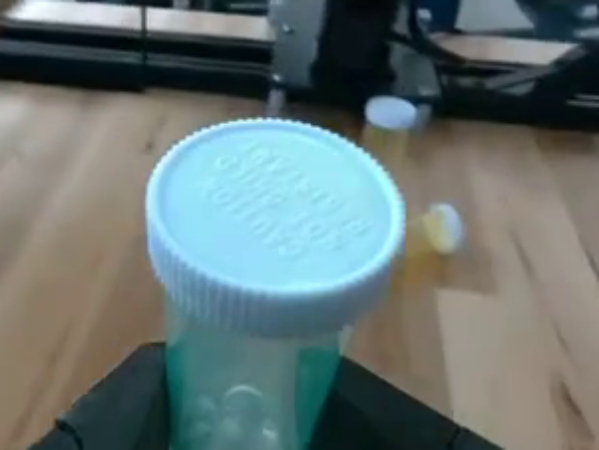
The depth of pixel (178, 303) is 0.07 meters.
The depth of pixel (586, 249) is 0.39 meters.
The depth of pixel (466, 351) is 0.31 meters.
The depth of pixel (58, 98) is 0.47 meters.
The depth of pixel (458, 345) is 0.31 meters.
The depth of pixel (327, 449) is 0.09 meters.
